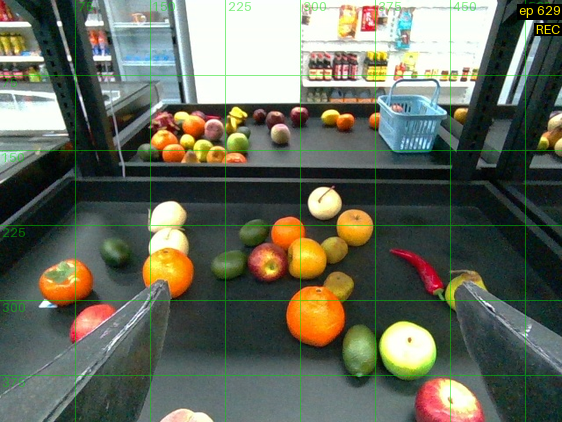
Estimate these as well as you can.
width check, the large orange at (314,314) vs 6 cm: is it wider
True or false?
true
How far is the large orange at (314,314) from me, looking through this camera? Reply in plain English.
The large orange at (314,314) sits about 56.9 cm away.
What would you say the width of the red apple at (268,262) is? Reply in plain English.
About 8.2 cm, judging by the image.
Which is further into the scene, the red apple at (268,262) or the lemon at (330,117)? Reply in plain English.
The lemon.
